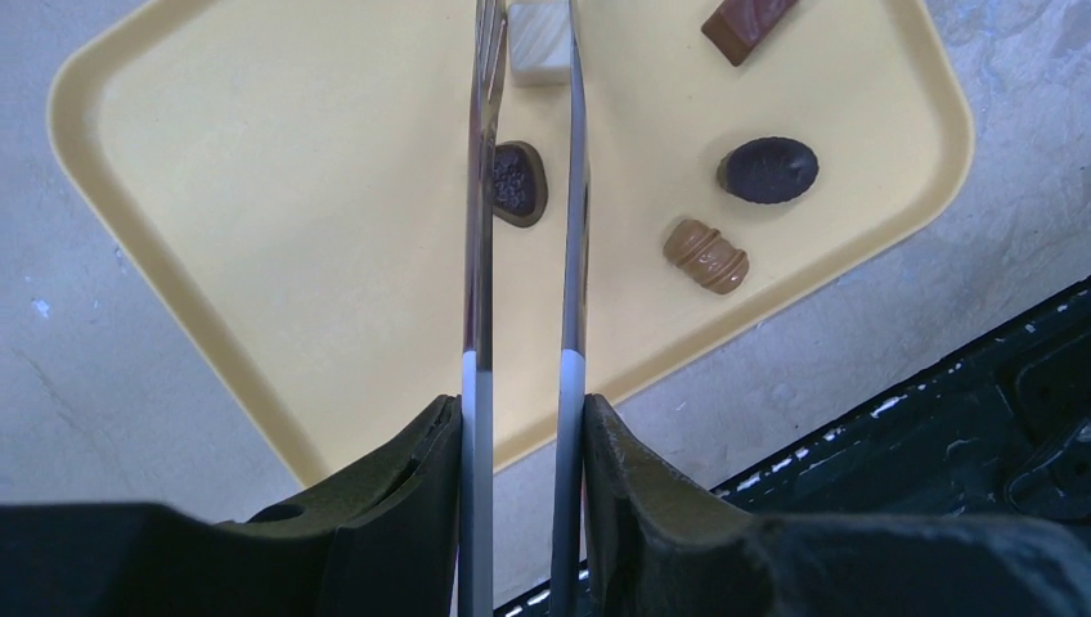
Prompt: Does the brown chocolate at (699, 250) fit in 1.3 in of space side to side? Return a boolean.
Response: True

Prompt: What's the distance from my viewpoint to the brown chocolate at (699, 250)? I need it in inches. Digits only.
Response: 8.4

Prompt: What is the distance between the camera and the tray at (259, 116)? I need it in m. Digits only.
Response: 0.216

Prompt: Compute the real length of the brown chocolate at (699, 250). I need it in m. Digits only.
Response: 0.033

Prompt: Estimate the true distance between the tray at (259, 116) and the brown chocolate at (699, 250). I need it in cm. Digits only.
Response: 18.0

